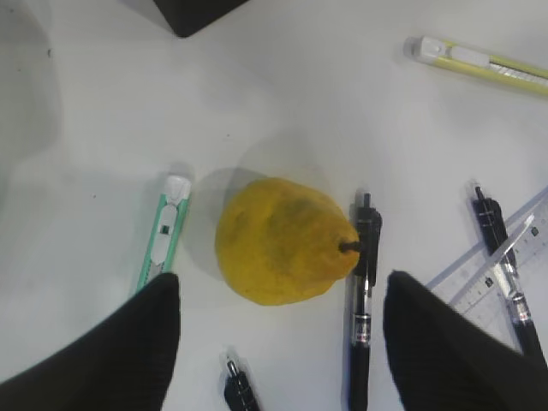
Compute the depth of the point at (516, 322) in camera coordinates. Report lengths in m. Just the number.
0.275

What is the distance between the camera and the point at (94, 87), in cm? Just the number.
24.7

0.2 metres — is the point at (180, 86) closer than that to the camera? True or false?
false

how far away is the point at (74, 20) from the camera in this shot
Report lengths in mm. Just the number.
247

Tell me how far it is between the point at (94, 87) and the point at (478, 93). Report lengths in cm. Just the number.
24.5

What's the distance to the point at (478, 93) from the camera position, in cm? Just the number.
28.6

